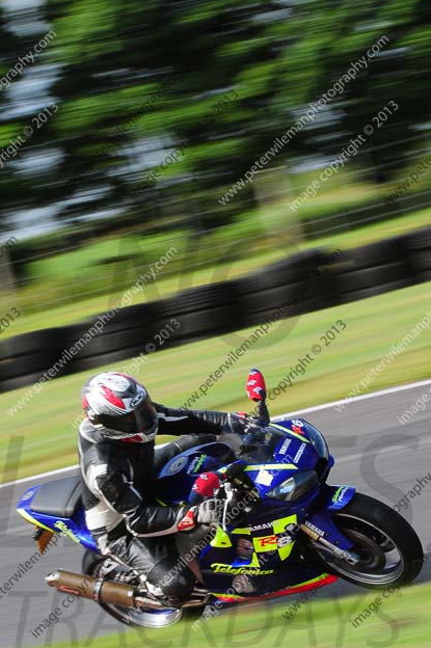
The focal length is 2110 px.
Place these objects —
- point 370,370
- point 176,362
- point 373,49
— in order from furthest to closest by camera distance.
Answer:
point 373,49 → point 176,362 → point 370,370

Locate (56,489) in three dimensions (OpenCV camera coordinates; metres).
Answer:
(-0.92, 0.96, 12.17)

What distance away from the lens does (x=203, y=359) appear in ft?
82.3

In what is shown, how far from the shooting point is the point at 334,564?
37.3 ft

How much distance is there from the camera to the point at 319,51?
4372cm

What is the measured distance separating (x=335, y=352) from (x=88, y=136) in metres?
22.7

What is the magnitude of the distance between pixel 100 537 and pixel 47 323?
25007mm

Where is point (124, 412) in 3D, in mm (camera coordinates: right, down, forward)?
(-469, 455, 10796)

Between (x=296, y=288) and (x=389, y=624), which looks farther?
(x=296, y=288)

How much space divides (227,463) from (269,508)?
1.45 feet

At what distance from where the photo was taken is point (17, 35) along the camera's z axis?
4607 cm

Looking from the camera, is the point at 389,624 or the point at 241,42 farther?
the point at 241,42

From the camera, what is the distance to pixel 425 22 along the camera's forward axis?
43946 mm

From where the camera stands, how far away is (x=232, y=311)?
26.2m

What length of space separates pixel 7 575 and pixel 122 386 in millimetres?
4276

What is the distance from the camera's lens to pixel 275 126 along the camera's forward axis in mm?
44906

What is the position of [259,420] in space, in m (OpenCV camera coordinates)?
(0.23, 0.52, 11.34)

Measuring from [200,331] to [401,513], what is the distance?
41.6 feet

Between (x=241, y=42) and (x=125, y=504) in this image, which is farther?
(x=241, y=42)

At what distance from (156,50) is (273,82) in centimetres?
297

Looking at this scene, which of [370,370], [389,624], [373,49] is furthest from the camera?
[373,49]

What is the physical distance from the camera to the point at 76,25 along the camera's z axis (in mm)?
45484

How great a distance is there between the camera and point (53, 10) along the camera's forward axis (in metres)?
45.7
